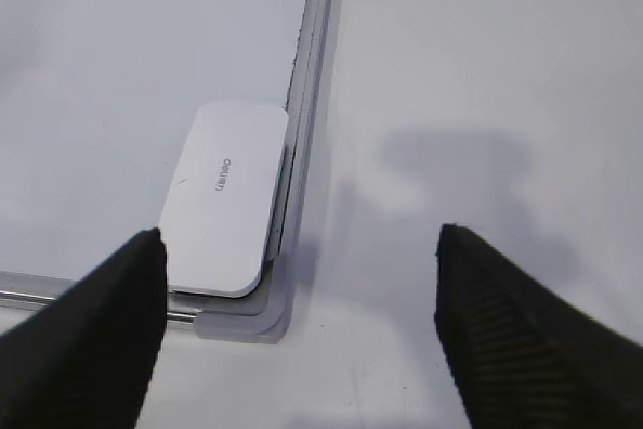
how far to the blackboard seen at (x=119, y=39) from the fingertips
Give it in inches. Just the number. 14.1
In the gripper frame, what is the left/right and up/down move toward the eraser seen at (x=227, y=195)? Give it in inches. left: 1.5, down: 3.0
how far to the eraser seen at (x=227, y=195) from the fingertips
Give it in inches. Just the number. 7.4
